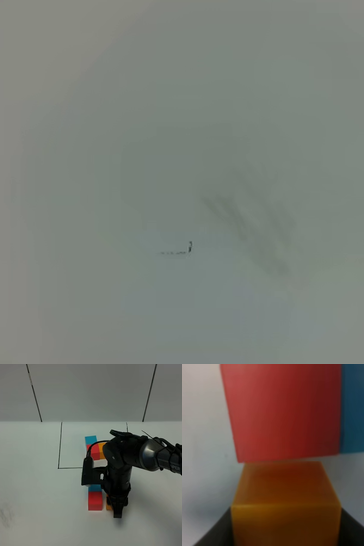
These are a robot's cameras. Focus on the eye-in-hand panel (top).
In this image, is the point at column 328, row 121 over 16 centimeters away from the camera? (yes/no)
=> yes
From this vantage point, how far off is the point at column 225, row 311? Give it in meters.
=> 0.297 meters
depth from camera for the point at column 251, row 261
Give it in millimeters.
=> 311 millimeters
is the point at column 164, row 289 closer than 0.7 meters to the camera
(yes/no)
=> yes
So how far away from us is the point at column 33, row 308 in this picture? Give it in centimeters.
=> 30.2 centimeters
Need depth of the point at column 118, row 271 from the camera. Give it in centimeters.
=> 31.1 centimeters
